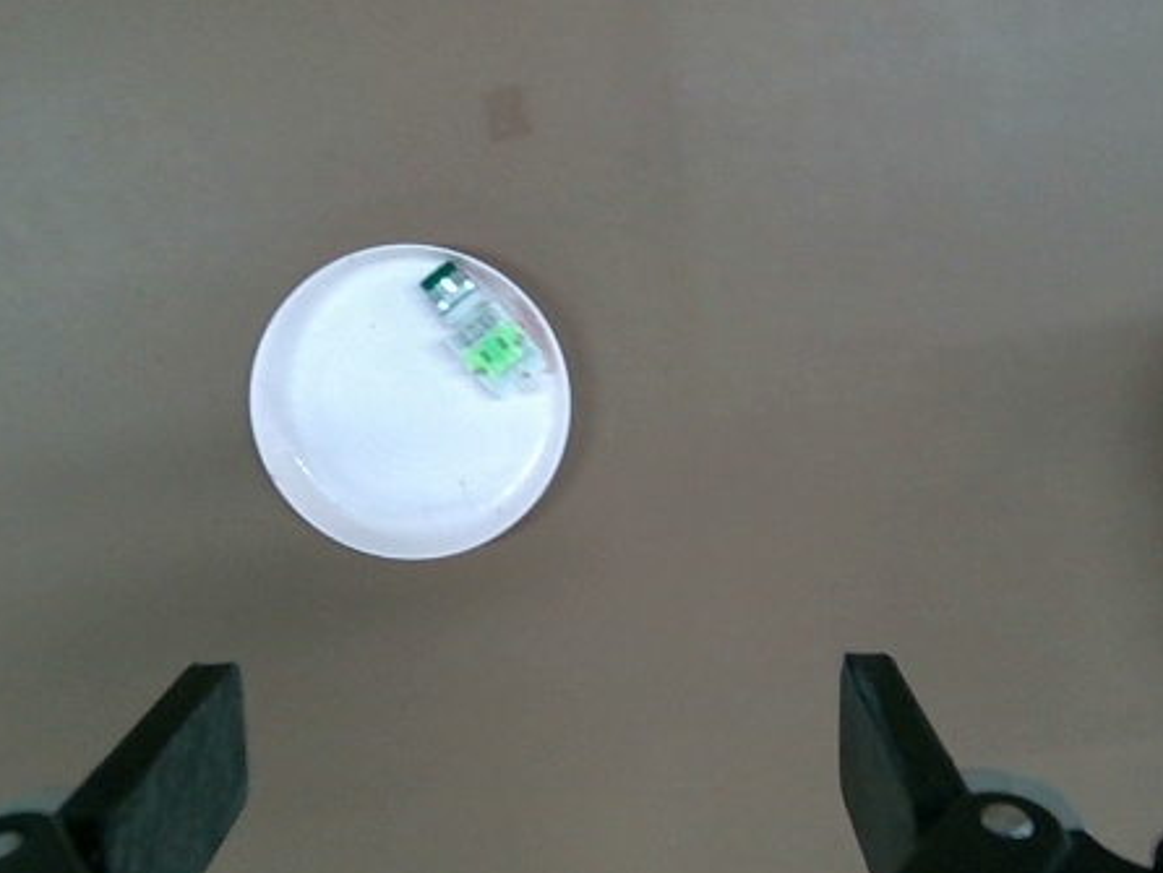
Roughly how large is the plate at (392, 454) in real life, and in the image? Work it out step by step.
Actual span ≈ 18.5 cm
Opposite edges: (251, 402), (569, 402)
Apparent span = 569 − 251 = 318 px
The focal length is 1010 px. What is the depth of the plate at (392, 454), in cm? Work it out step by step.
Distance from the camera = focal length × actual span / apparent span = 1010 × 18.5 / 318 = 58.8 cm
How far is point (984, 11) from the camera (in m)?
0.59
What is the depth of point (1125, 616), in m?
0.61
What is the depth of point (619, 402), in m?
0.60
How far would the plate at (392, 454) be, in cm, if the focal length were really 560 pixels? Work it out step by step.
Distance from the camera = focal length × actual span / apparent span = 560 × 18.5 / 318 = 32.6 cm
